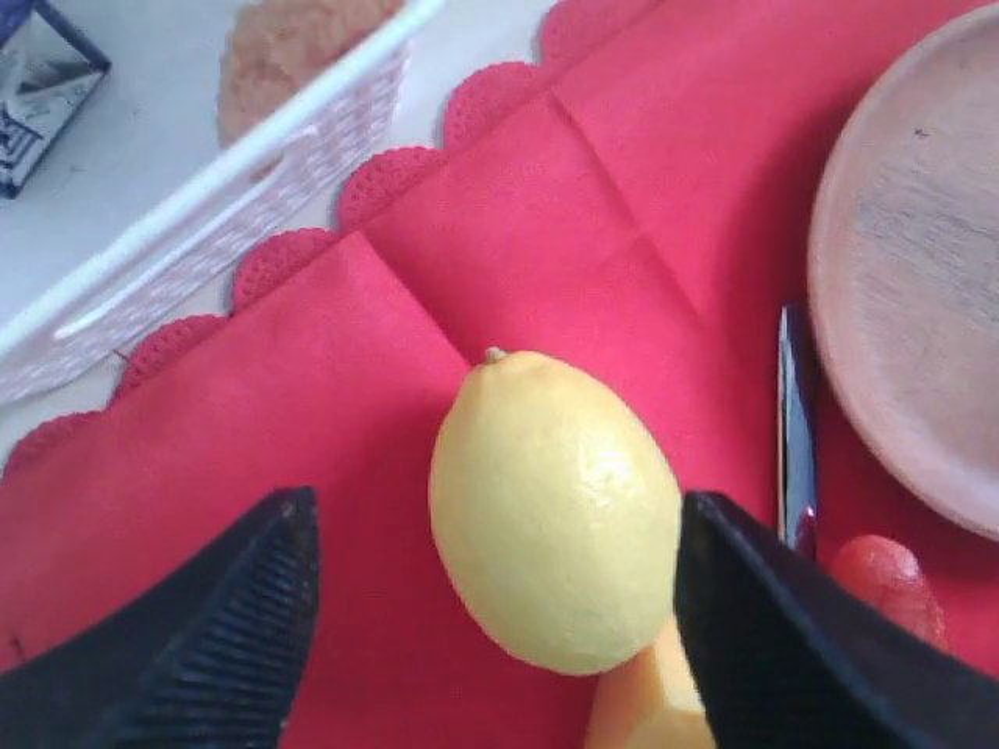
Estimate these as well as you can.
How should I move — left/right, up/down — so the gripper aims at the red sausage located at (876,568)?
A: 4 in to the right; 2 in up B: 4 in to the right; 2 in down C: 4 in to the left; 2 in down D: 4 in to the left; 2 in up
B
Please estimate the fingertips' distance from the cheese located at (647,702).
A: 2 in B: 6 in C: 3 in D: 1 in
C
How far forward, along the gripper's axis, is the red sausage located at (876,568) from the tips of the jaws?
A: 4 in B: 2 in
B
The lemon located at (556,492): left or right of the hand?
A: right B: left
A
